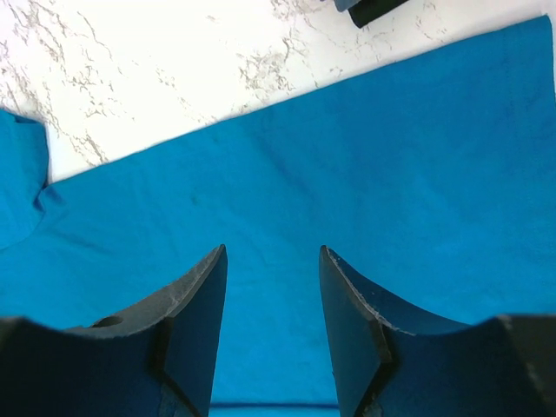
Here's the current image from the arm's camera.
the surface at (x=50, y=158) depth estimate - 0.320 meters.
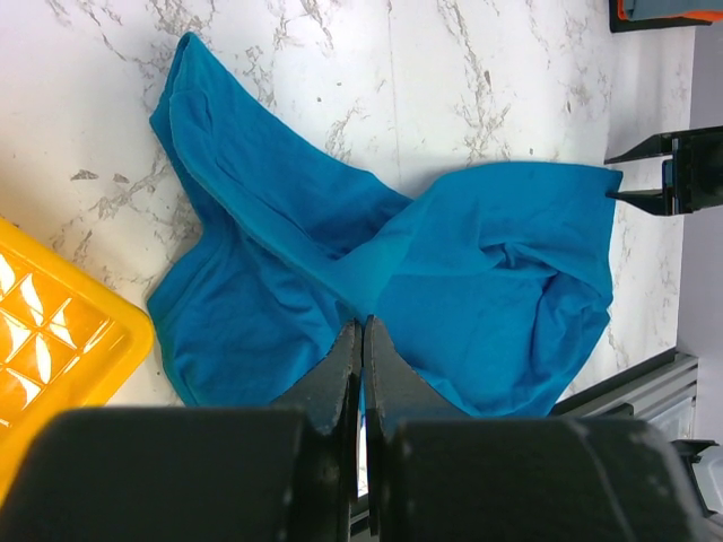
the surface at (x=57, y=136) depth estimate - 0.265 meters.
